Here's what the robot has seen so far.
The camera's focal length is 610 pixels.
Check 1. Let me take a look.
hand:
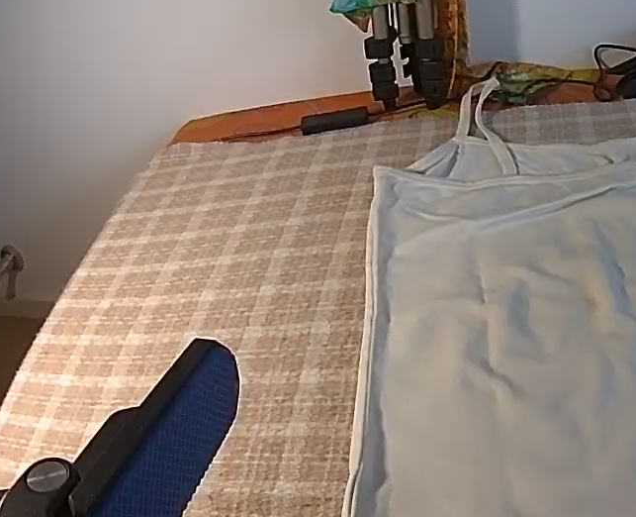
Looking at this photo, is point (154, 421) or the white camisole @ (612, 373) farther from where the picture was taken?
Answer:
the white camisole @ (612, 373)
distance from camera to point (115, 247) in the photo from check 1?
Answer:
approx. 58.0 cm
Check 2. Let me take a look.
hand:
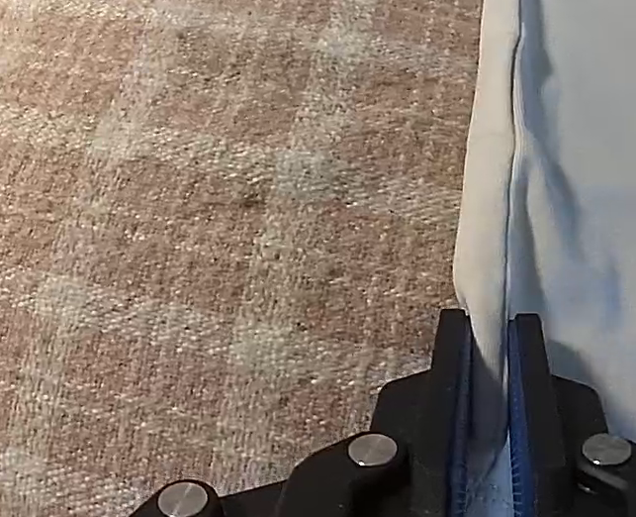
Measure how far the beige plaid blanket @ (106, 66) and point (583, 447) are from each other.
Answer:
approx. 14.0 cm
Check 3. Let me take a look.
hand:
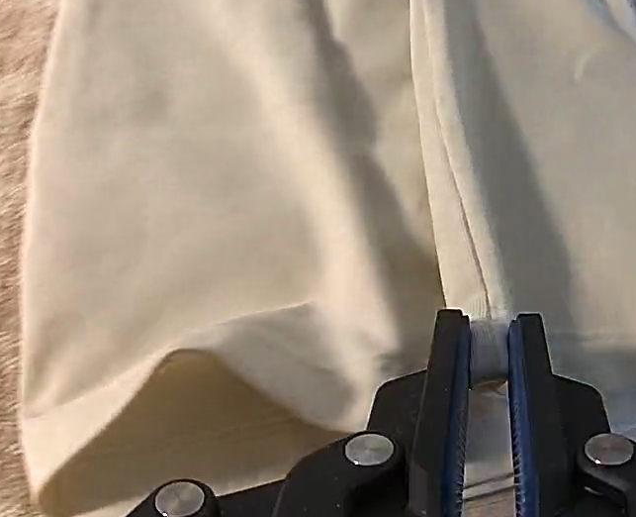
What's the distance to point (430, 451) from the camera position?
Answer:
approx. 8.0 cm
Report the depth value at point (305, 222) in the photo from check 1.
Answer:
approx. 54.3 cm
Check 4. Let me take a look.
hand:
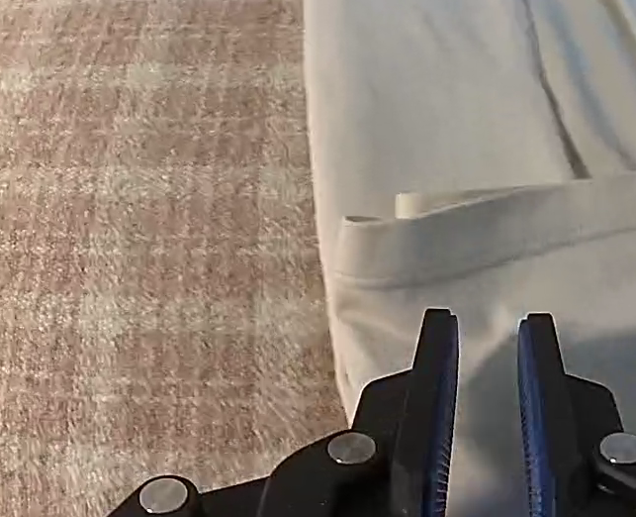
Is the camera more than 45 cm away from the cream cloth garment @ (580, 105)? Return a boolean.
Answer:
false
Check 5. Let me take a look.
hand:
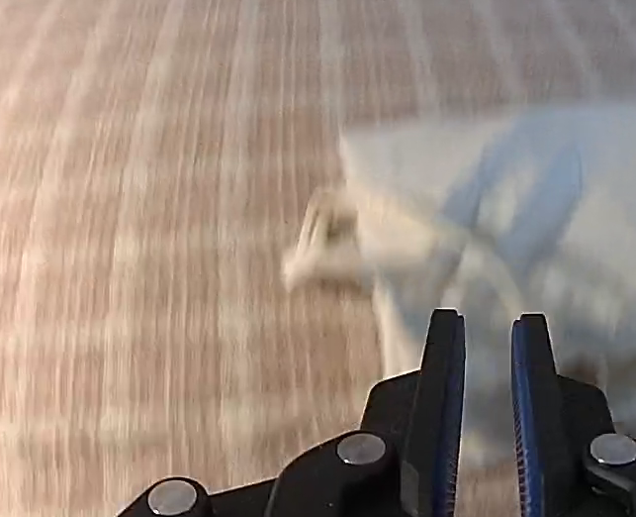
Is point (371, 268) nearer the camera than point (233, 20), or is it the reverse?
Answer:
point (371, 268)
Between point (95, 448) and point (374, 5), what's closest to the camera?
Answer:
point (95, 448)
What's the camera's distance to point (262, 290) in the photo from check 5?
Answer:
approx. 27.9 cm
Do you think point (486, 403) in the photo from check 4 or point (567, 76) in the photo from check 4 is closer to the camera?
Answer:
point (486, 403) in the photo from check 4
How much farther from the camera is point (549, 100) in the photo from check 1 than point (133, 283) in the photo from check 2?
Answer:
42.5 cm
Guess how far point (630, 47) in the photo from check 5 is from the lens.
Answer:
approx. 37.0 cm
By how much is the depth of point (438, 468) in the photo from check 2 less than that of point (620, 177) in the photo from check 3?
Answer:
7.5 cm
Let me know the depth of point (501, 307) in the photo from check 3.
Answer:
approx. 13.0 cm
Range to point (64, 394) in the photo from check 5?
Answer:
approx. 25.5 cm
